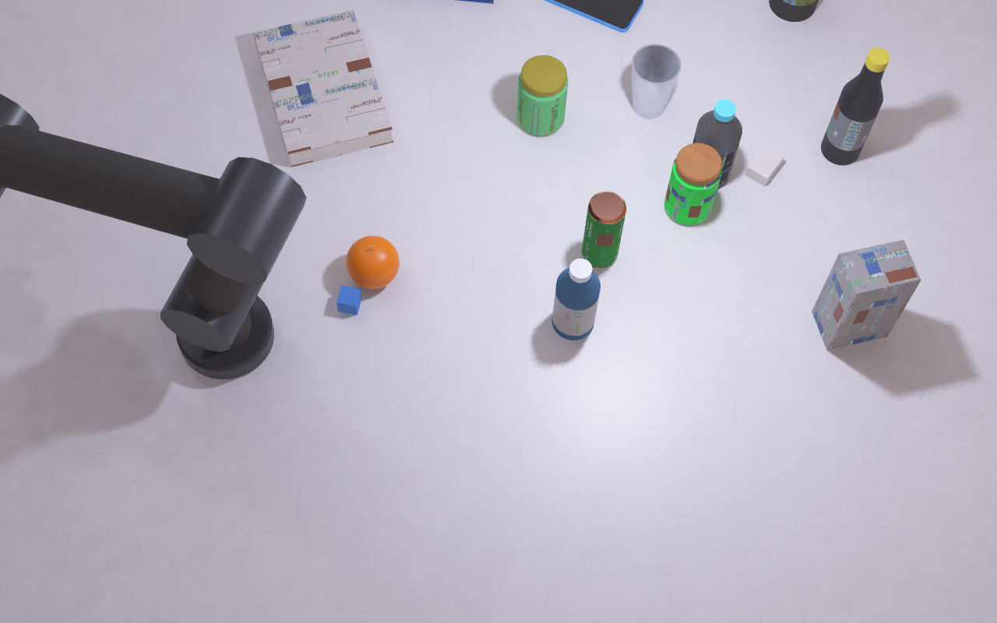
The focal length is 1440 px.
Need depth of the book located at column 322, row 88 from the camera. (Unit: m) Answer: 2.18 m
How distant is the book located at column 322, row 88 from the bottle located at column 576, row 300, in m? Answer: 0.55 m
Quick one: depth of the bottle located at column 576, row 300, in m? Answer: 1.94 m
What's the depth of the block located at column 764, row 165 in this frame, in m? Answer: 2.15 m
If I'm looking through this camera, how far away is the point at column 847, row 310, in m? Answer: 1.93 m
Can you measure the block located at column 764, row 165 to the point at column 615, row 237, in m? Answer: 0.29 m
